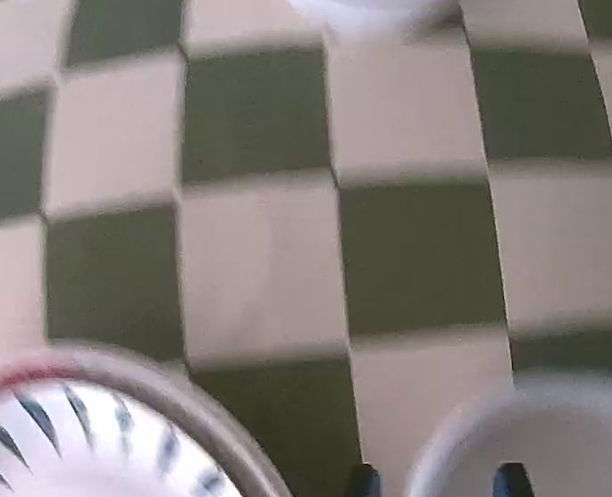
**Question:** Could you estimate how far the green-and-white checkered cloth at (268, 230) is from the camera in centimeters? Roughly is fine. Format: JSON
**Answer:** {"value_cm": 26}

**Question:** distance the spot at (83, 50) and the spot at (581, 228)
I need it in centimeters. Roughly is fine. Format: JSON
**Answer:** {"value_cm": 29}

**Question:** Which sits further from the lens, the spot at (244, 381) or the spot at (69, 16)? Format: JSON
**Answer:** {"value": "spot at (69, 16)"}

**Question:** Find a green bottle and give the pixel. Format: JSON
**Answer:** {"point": null}

